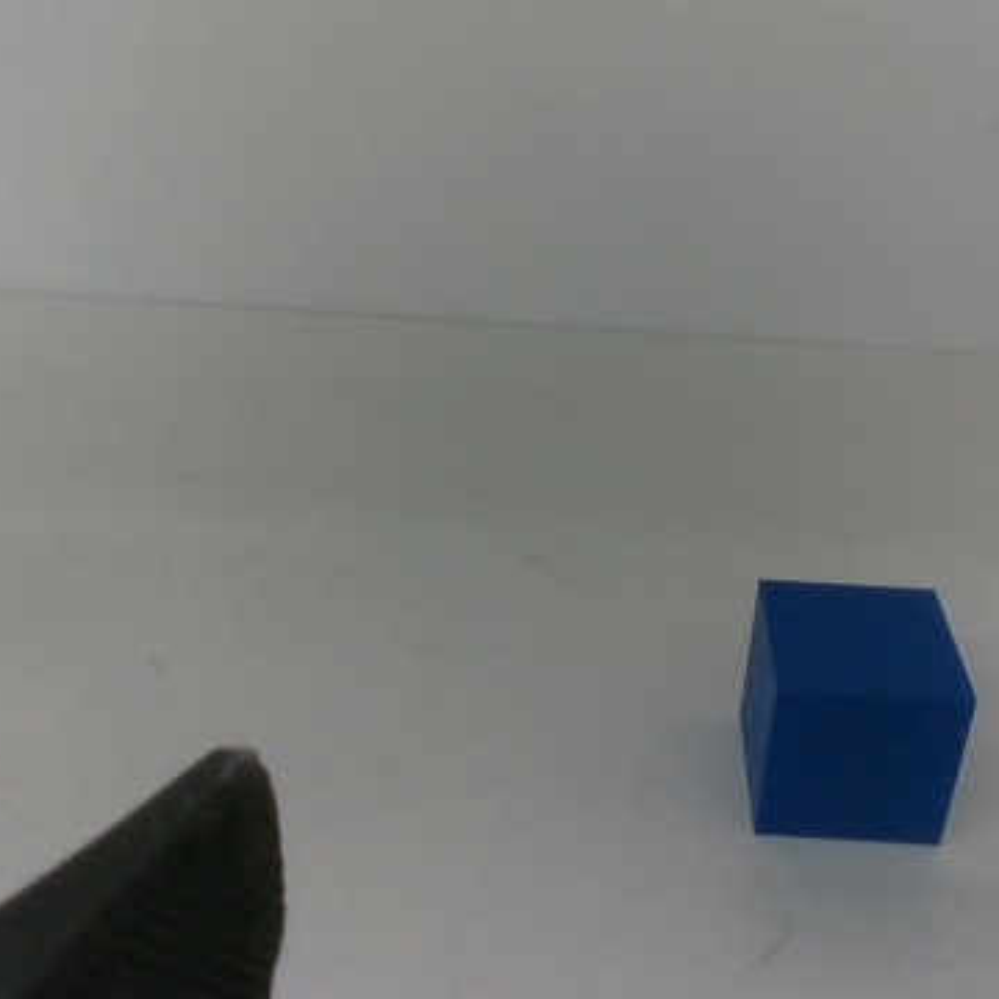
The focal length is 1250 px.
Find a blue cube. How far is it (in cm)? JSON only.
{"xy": [856, 695], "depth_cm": 31.6}
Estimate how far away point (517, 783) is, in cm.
35.7
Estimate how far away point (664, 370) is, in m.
0.62
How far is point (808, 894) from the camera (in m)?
0.33
